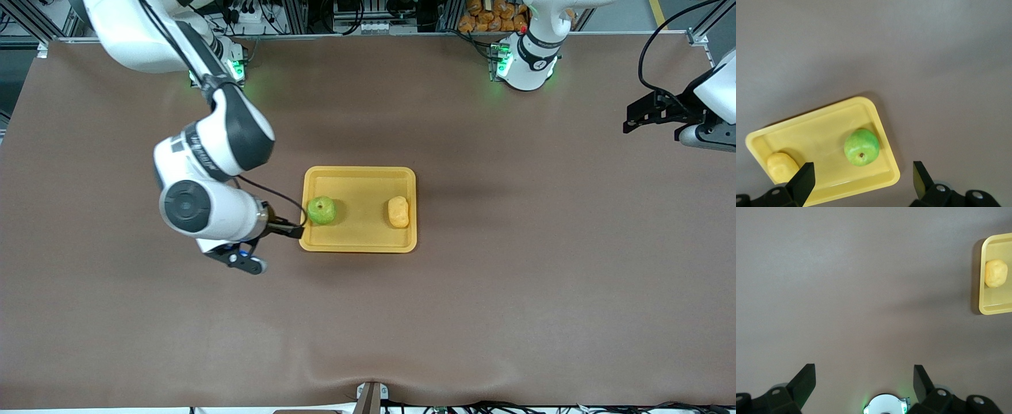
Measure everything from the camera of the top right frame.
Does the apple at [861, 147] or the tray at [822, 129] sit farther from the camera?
The tray

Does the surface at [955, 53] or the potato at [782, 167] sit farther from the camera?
The potato at [782, 167]

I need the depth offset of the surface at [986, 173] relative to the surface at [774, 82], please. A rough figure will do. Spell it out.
Eight centimetres

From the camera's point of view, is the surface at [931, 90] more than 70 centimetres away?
No

